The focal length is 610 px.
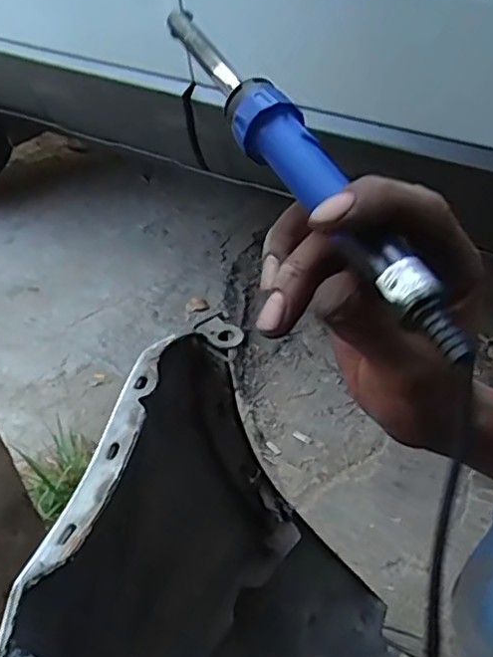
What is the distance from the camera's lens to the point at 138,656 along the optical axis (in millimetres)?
487

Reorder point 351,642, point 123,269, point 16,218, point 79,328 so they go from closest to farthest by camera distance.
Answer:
point 351,642 → point 79,328 → point 123,269 → point 16,218

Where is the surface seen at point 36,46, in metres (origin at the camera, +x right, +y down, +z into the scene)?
(-0.325, -0.437, 0.956)

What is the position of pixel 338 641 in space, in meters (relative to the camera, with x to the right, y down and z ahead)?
(0.097, 0.332, 0.642)

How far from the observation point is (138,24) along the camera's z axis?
81.1 cm

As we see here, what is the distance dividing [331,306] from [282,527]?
0.396m

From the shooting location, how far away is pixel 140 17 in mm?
803

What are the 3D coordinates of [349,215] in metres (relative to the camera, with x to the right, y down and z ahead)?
(0.033, -0.036, 0.194)

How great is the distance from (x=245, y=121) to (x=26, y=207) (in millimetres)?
1406

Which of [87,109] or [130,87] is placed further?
[87,109]

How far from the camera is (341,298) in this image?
0.670 ft

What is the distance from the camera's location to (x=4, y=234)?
1402mm

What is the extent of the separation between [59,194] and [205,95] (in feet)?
2.890

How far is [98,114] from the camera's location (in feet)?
3.250

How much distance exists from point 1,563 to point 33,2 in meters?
0.790

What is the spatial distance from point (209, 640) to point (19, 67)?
906 millimetres

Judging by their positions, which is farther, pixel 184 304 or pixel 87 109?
pixel 184 304

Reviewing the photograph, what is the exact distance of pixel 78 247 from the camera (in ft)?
4.366

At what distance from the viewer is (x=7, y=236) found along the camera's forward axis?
1.397m

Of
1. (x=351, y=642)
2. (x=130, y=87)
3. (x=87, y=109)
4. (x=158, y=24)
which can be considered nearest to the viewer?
(x=351, y=642)

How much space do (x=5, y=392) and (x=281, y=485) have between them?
463mm

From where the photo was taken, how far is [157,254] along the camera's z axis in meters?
1.256

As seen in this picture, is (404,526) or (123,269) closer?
(404,526)
